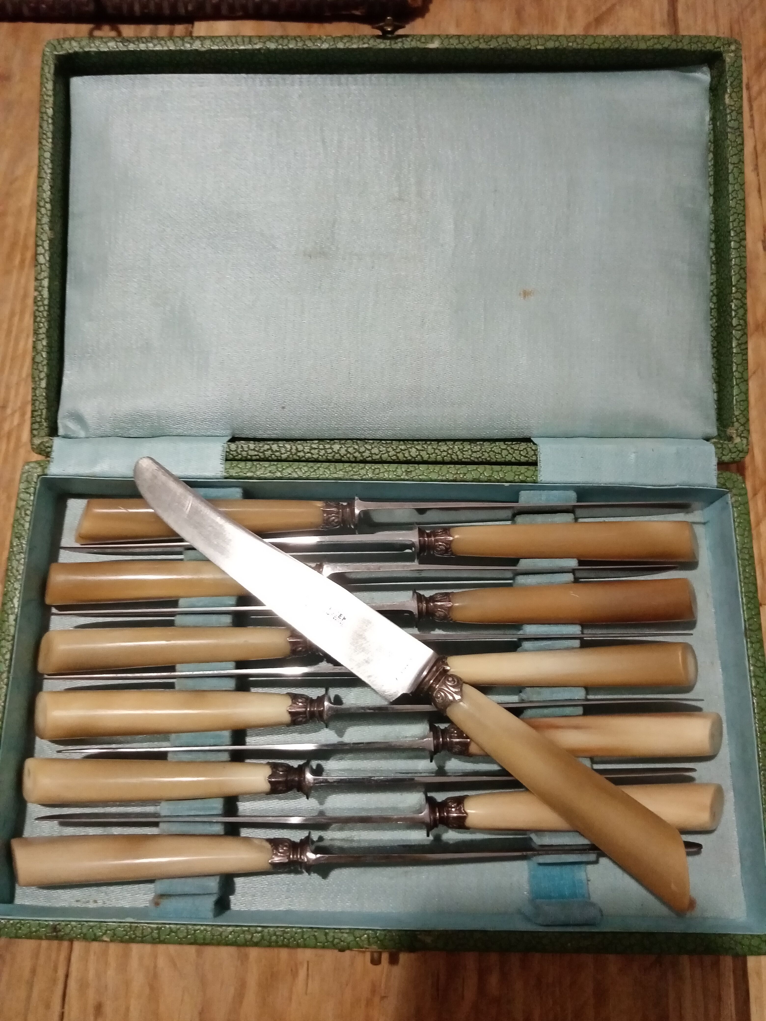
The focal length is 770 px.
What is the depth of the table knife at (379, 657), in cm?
25.1
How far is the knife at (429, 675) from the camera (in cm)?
25.1
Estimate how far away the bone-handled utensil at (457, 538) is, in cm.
27.9
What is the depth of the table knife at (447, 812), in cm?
25.4
